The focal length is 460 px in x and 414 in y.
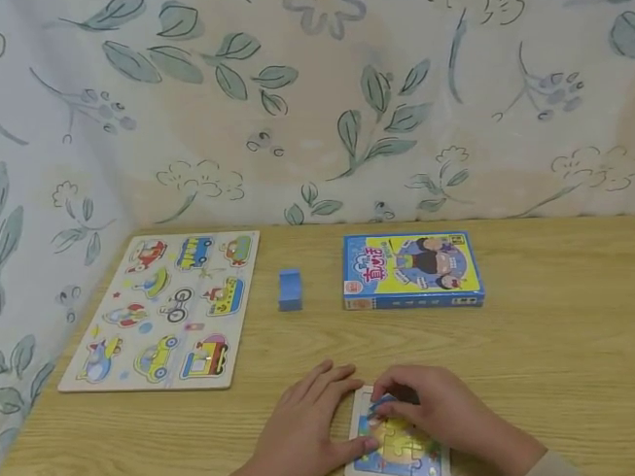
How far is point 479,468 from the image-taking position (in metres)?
0.471

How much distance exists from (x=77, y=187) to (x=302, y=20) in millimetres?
416

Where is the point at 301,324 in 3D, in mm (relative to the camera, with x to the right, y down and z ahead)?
(-22, 132, 644)

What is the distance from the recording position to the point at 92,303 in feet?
2.315

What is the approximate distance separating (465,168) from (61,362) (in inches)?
25.21

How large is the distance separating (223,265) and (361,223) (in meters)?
0.243

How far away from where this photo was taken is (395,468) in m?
0.501

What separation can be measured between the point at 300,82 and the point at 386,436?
48.4 cm

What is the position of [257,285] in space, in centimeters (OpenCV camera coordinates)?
(-9.0, 7.8, 69.9)

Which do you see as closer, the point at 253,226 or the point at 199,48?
the point at 199,48

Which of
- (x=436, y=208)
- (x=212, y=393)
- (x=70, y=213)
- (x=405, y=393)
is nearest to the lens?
(x=405, y=393)

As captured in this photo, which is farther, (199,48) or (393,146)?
(393,146)

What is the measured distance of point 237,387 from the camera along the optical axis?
58.5cm

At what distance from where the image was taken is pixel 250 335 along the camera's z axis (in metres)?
0.637

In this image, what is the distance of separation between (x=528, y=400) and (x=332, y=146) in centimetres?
44.0

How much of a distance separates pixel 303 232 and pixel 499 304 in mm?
340

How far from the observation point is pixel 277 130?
64.4cm

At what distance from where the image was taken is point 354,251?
693 millimetres

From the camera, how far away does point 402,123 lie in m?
0.609

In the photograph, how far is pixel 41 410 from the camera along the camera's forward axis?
1.963 feet

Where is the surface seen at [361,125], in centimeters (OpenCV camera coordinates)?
(6.1, -17.4, 62.0)

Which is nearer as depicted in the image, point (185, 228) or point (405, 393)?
point (405, 393)

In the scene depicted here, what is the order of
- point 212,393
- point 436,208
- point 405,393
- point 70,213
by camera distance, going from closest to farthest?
point 405,393 < point 212,393 < point 70,213 < point 436,208
